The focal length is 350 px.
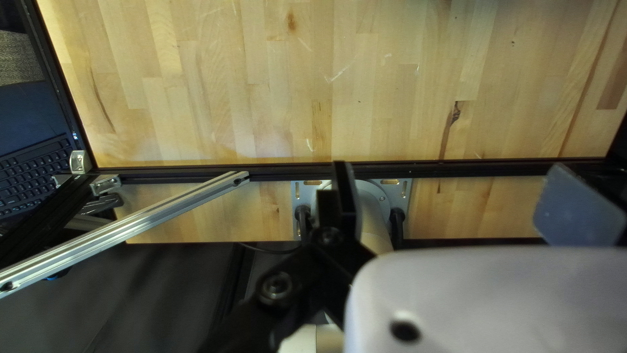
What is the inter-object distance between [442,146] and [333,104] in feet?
0.580

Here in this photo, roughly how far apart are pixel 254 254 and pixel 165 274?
18.7 centimetres

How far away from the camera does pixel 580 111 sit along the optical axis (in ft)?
1.570

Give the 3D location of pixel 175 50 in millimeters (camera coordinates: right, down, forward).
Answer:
(-173, -155, 442)

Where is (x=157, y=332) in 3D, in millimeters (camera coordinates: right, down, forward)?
(-270, 287, 606)

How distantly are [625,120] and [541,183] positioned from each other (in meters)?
0.135

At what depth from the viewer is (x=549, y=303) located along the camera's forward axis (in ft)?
0.221

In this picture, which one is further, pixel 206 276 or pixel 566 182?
pixel 206 276

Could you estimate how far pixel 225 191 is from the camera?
0.495 m

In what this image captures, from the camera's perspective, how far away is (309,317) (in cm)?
10.4

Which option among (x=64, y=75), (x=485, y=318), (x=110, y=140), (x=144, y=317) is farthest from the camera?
(x=144, y=317)

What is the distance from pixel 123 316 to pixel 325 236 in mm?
679

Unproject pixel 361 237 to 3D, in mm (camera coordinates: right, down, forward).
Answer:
(63, 82, 415)

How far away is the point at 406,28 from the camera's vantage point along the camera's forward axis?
16.79 inches

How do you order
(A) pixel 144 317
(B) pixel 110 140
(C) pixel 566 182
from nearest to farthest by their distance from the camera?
(C) pixel 566 182
(B) pixel 110 140
(A) pixel 144 317

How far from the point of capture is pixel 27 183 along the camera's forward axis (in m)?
0.770

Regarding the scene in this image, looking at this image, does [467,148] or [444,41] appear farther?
[467,148]

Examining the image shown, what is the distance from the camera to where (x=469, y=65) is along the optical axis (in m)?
0.449

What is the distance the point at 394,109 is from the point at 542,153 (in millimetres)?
240

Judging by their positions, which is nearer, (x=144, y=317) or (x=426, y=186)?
(x=426, y=186)

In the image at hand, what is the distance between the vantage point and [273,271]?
3.85 inches

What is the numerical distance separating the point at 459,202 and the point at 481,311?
536mm

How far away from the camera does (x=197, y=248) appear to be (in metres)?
0.692
